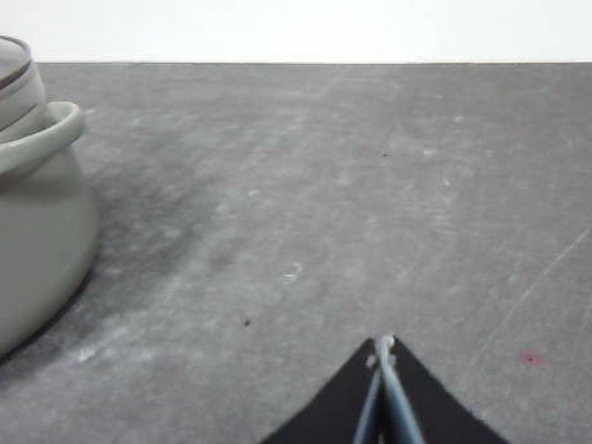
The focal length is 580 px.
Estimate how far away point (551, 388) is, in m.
0.281
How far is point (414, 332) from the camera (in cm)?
32.1
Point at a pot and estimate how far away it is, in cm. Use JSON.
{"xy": [8, 241], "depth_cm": 28.9}
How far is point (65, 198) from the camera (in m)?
0.327
